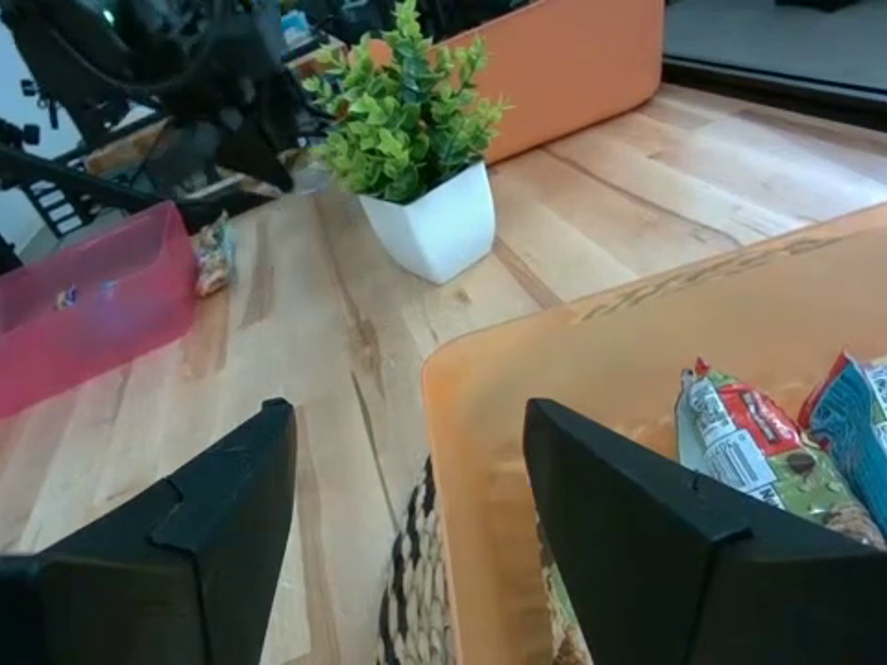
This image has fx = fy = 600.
Seen from the wrist camera, the pink bin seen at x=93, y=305 is offset from the fingertips by 9 inches left.
To line up with the pale orange tray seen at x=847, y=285, the gripper must shift right.
To reach the white pot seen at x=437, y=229, the hand has to go right.
Along where the gripper points, the separation between its tips and the white pot is 11 inches.
The axial distance from the jaws to the pink bin is 14 inches.
Measured along the approach axis, the fingertips are short of the pale orange tray by 4 inches.
